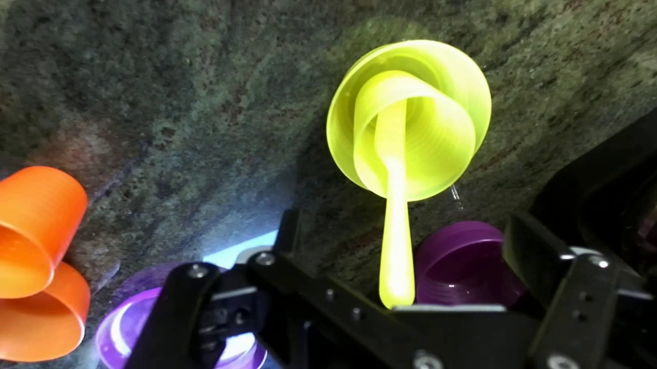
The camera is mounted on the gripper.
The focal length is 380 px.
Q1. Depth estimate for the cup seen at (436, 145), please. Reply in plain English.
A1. The depth is 28.2 cm.

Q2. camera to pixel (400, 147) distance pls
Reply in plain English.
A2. The camera is 26.8 cm from pixel (400, 147).

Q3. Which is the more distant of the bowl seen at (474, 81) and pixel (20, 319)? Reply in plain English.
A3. Pixel (20, 319), by depth.

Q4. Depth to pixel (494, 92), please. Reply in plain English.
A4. Approximately 31.6 cm.

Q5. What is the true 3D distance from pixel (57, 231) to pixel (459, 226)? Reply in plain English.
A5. Around 34.4 cm, point to point.

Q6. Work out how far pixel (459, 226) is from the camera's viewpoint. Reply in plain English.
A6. 37.7 cm from the camera.

